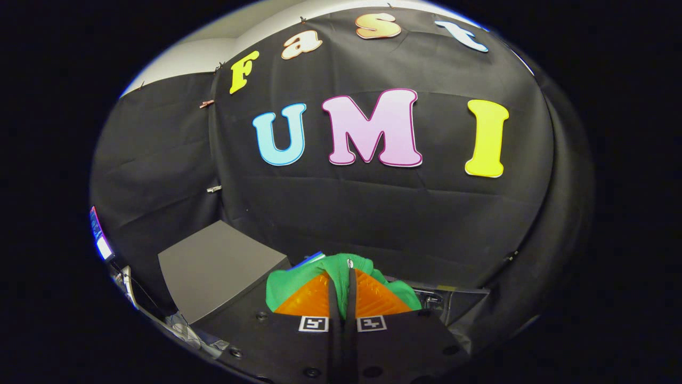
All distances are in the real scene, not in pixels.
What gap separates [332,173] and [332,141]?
0.149 meters

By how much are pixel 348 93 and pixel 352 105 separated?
6.6 cm

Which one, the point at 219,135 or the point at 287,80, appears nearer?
the point at 287,80

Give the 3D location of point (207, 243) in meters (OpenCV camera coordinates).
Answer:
(-0.443, 0.178, 0.389)

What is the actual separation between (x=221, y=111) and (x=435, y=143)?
130.3 cm

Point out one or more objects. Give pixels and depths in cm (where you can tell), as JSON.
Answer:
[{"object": "flat grey lid-like panel", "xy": [221, 266], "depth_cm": 30.1}, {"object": "green garment", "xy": [341, 265]}]

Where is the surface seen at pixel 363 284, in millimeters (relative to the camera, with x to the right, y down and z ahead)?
(13, 74, 107)

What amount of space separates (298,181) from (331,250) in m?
0.466

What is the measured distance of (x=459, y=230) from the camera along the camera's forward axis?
0.591m

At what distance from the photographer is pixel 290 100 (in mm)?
625

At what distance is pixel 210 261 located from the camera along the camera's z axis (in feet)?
1.023

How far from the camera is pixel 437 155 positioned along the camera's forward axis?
0.522 meters

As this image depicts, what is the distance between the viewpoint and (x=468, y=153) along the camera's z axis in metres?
0.468

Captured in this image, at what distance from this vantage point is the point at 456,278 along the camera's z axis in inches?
26.84

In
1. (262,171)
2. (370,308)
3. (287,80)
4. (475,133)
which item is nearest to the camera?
(370,308)

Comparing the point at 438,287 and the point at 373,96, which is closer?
the point at 373,96

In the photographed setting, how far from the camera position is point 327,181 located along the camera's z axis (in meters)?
0.731

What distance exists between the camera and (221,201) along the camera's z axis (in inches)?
41.14
